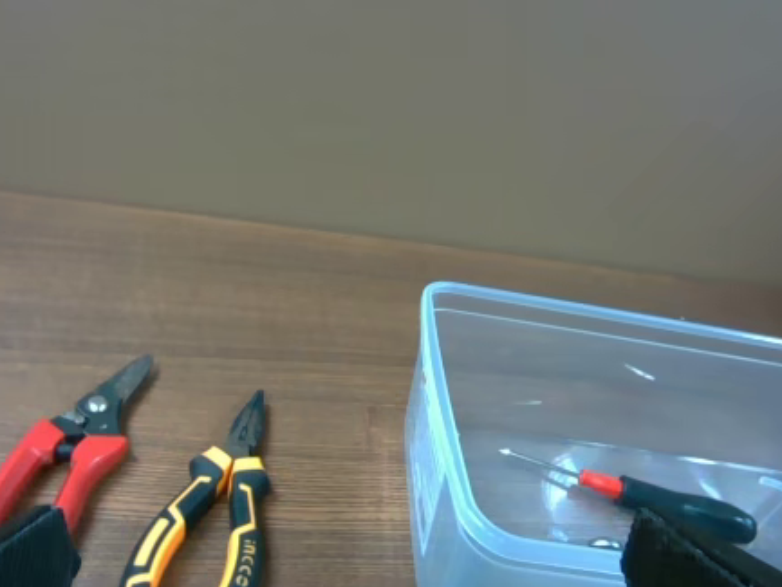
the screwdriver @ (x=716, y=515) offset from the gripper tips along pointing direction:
7.2 in.
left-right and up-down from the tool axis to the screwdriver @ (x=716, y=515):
Right: 8.2 in, down: 6.8 in.
